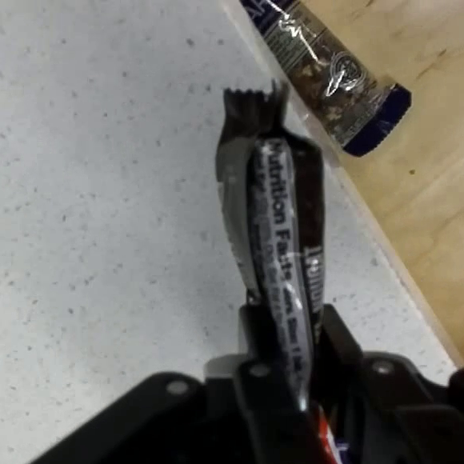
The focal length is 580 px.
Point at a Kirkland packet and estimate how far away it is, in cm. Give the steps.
Pixel: (268, 161)
Edges: (232, 248), (322, 248)
Size in the image = 322 - 232 = 90 px
True size ≈ 2.3 cm
Depth = focal length * true size / size in the image = 580 * 2.3 / 90 = 14.8 cm
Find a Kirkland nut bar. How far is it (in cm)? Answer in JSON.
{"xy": [360, 105], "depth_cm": 32.8}
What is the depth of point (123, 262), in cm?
24.6
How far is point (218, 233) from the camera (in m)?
0.23
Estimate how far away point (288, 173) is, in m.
0.14
